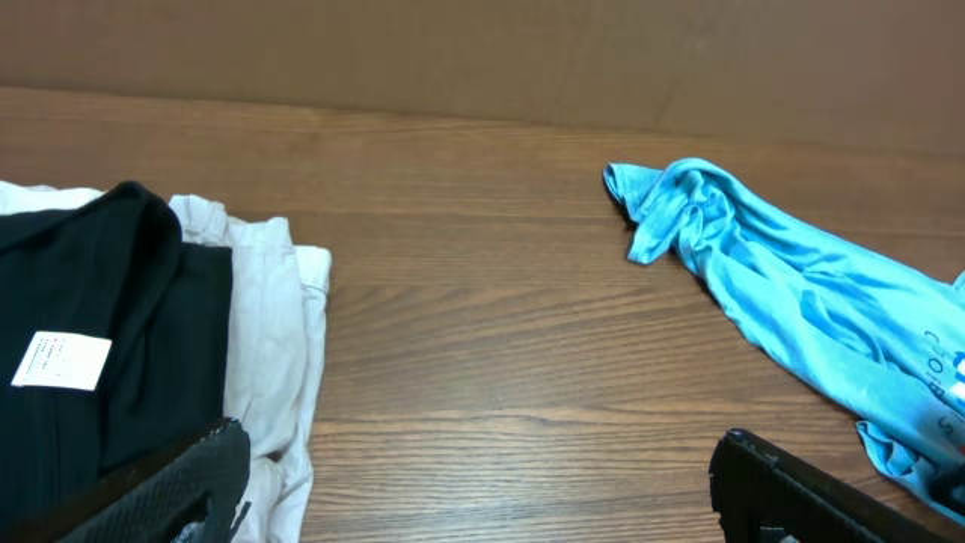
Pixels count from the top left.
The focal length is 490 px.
(1) fingertips—the small pale tag located at (x=65, y=356) distance? Answer in a sentence.
Solution: That's about 24.8 cm.
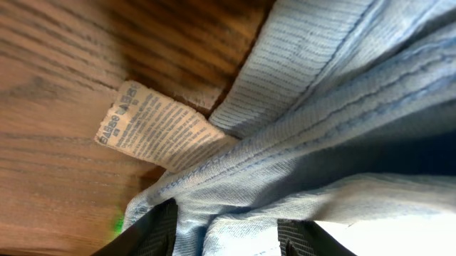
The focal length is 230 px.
(2) fingertips—the beige care label distance? Answer in a sentence.
Solution: That's about 5.3 cm.
